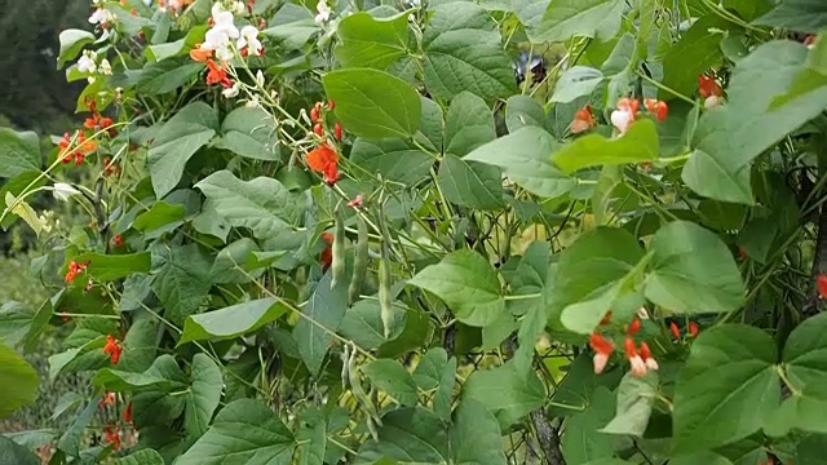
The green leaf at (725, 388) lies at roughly 102 centimetres from the camera.
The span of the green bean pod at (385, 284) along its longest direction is 12 centimetres.
